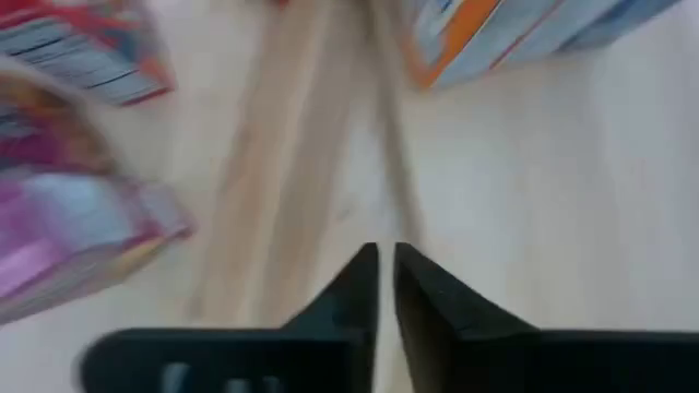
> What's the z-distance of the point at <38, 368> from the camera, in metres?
It's roughly 0.245 m from the lens.
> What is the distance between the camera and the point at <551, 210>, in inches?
I'd estimate 8.9 in.
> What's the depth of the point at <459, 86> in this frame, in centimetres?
Maybe 22.6 cm.
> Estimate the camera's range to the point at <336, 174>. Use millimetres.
I'd say 259 mm.
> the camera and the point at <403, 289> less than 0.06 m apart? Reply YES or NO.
NO.
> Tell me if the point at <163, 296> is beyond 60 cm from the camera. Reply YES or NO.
NO.
